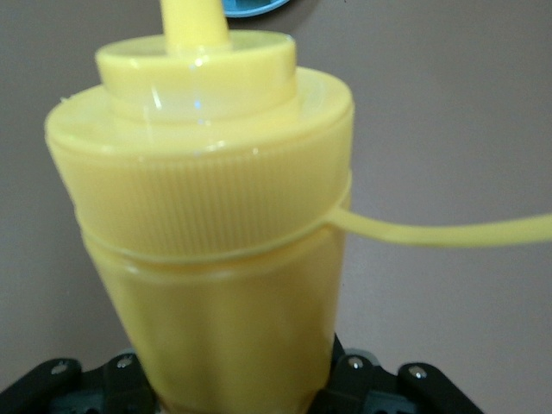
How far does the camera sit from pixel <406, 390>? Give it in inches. 3.9
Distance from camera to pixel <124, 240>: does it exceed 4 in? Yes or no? No.
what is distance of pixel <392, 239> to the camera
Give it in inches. 13.3
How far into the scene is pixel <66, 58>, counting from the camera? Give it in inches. 15.5
